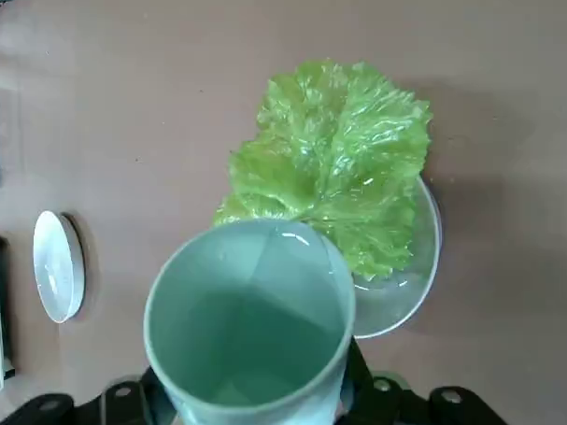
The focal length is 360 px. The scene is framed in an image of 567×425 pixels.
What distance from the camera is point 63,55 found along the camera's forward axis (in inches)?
21.63

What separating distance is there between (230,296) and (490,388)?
164 mm

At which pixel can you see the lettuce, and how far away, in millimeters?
(336, 184), 199 millimeters

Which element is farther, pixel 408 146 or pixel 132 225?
pixel 132 225

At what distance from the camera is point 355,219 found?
193 millimetres

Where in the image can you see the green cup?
(250, 328)

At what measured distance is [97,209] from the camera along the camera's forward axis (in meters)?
0.511

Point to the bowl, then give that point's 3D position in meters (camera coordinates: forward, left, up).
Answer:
(405, 290), at (0.190, -0.065, -0.042)

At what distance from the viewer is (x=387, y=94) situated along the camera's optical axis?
0.553 ft

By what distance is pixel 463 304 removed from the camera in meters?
0.211

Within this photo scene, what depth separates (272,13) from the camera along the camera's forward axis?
0.290m

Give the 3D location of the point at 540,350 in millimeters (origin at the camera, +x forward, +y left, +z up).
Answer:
(189, -136, -73)

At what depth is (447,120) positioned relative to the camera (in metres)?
0.211

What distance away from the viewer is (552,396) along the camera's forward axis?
0.186 meters

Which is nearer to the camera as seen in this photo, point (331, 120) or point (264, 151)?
point (331, 120)

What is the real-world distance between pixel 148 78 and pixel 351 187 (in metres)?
0.315

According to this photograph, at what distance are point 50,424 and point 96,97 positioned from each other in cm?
49.4

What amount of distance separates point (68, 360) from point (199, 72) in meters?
0.569

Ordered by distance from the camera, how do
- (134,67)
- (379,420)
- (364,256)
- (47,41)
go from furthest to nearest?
(47,41), (134,67), (364,256), (379,420)

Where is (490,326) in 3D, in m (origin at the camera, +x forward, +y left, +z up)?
(0.203, -0.118, -0.065)
